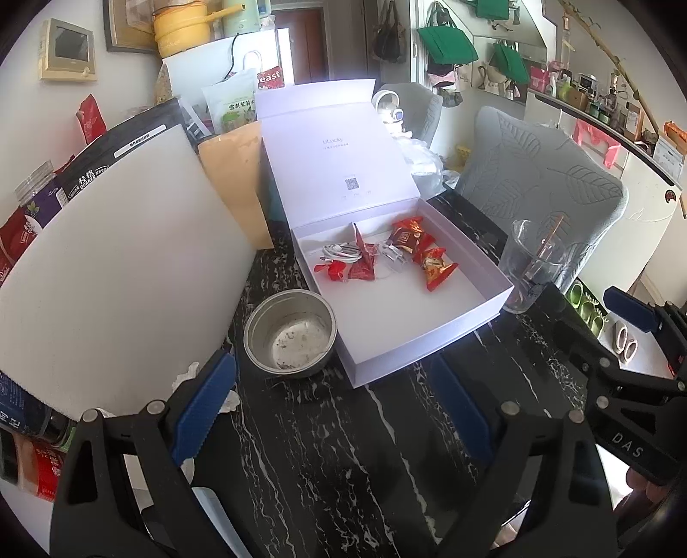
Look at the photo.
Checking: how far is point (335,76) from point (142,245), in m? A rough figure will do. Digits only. 3.98
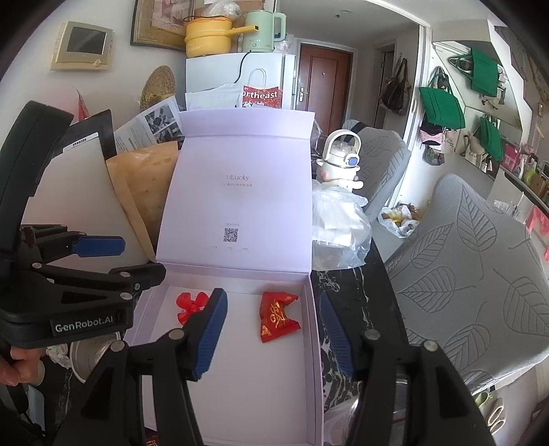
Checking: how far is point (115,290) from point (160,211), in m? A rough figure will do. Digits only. 0.28
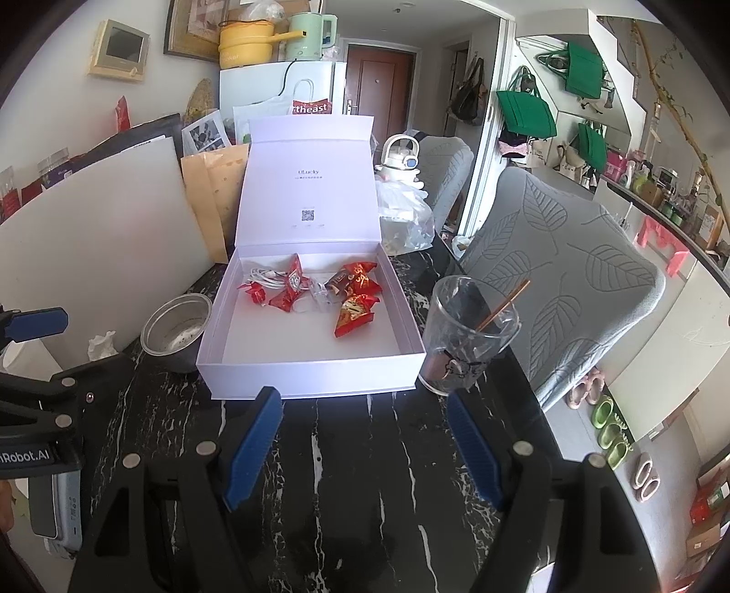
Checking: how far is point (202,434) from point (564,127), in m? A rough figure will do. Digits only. 2.74
